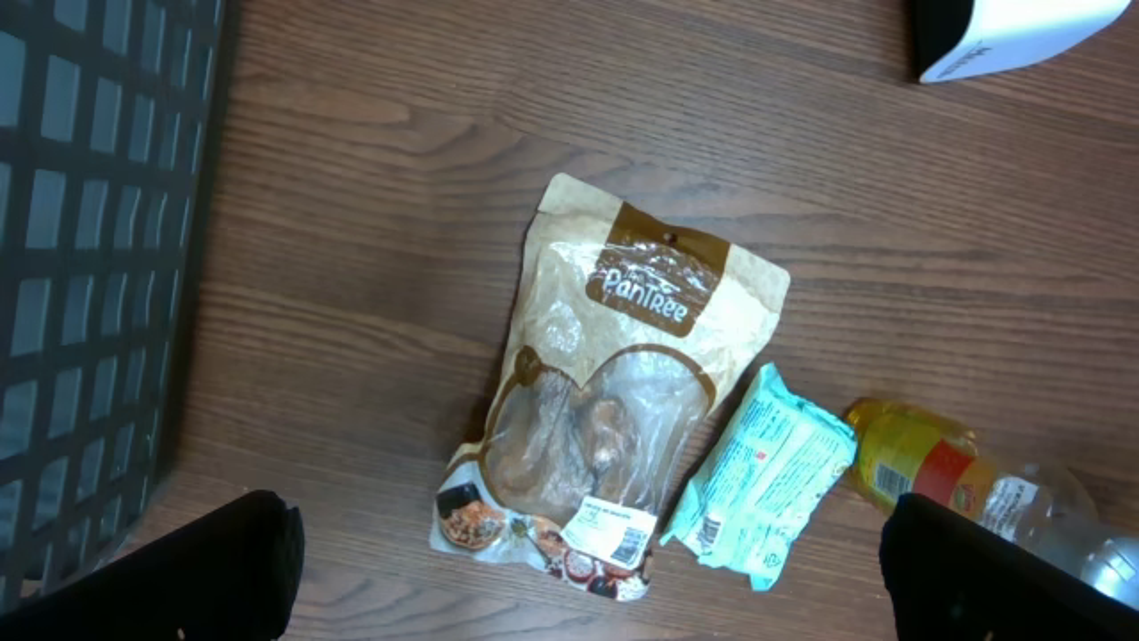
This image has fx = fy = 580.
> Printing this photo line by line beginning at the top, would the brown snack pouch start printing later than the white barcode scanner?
yes
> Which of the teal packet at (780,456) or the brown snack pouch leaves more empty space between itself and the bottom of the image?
the brown snack pouch
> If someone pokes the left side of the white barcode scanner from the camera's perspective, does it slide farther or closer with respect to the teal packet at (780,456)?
farther
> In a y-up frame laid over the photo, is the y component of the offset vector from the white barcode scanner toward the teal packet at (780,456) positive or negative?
negative
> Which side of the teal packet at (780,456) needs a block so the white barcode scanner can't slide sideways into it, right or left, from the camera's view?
right
